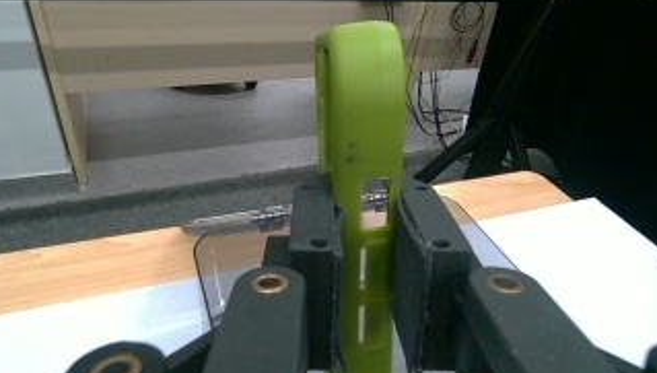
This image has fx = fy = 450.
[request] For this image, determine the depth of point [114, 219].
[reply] 1.37m from the camera.
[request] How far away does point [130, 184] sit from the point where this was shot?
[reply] Roughly 1.50m from the viewpoint.
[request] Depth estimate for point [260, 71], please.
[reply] I'd estimate 1.45m.
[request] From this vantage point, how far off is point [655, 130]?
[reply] Somewhere near 1.26m.
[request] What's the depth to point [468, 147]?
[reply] Estimated at 1.61m.
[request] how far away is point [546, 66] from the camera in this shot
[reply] I'd estimate 1.44m.
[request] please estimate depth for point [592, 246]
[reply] 0.53m.
